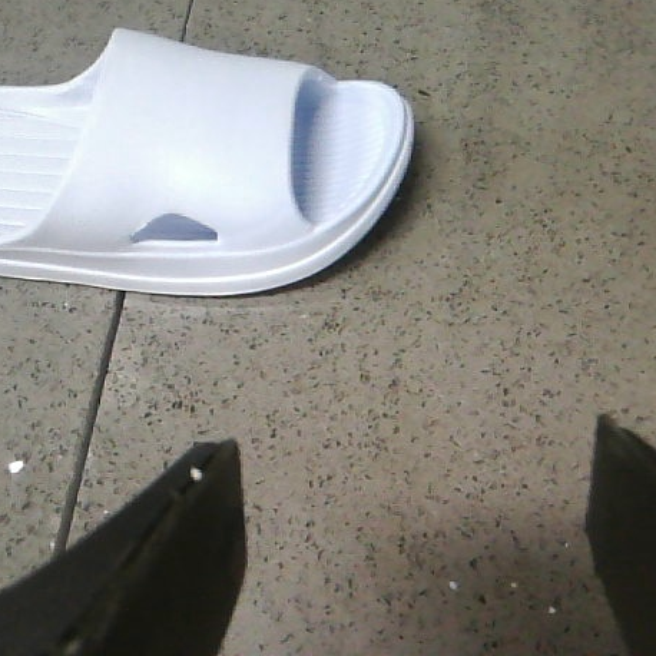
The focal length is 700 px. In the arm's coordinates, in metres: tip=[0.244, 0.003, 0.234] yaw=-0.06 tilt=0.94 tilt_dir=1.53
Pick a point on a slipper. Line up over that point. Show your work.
Slipper: at (185, 169)
Where the gripper would land: (433, 619)
Error right in the picture ≈ -0.084 m
Error up in the picture ≈ 0.146 m
Picture right, in the arm's axes = (cos(yaw), sin(yaw)) = (cos(-0.06), sin(-0.06)) = (0.998, -0.060)
Picture up, in the arm's axes = (-sin(yaw), cos(yaw)) = (0.060, 0.998)
Move = error right × picture right + error up × picture up = -0.084 × (0.998, -0.060) + 0.146 × (0.060, 0.998) = (-0.075, 0.151) m
New position = tip + move = (0.244, 0.003) + (-0.075, 0.151) = (0.169, 0.154) m
Length of the move = √((-0.075)² + 0.151²) = 0.169 m
Lined up before the move (within 0.02 m)? 0.169 ≥ 0.02, so no
